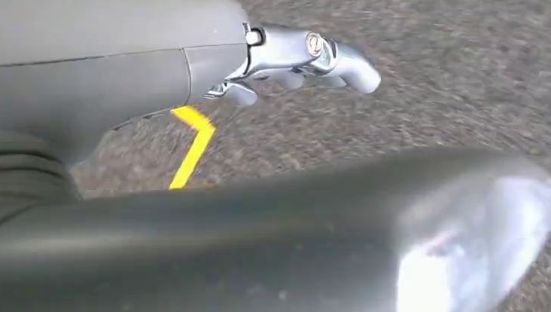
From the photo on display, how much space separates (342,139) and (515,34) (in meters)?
0.41

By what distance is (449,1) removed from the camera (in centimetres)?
69.3

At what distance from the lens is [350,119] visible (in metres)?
0.76

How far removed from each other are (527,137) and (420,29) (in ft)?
1.03

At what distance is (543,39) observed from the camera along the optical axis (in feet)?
2.09

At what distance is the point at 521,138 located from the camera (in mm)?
647

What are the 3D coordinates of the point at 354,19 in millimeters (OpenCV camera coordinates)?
(183, -312, 757)

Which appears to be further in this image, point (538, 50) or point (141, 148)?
point (141, 148)

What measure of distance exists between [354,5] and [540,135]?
0.48 m

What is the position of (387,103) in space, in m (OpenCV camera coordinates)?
(0.251, -0.117, 0.731)

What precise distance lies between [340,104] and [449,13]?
0.967ft

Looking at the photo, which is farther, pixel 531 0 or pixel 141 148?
pixel 141 148

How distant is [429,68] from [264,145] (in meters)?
0.41

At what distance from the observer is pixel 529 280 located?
635mm

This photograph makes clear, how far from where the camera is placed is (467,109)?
679 mm

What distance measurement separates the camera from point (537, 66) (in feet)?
2.10

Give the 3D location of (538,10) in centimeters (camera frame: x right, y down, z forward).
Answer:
(52.2, -28.9, 64.0)

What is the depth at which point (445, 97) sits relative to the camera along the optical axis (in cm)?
69.3

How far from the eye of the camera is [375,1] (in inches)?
29.21

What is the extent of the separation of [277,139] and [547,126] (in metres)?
0.57

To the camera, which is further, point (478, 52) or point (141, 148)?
point (141, 148)
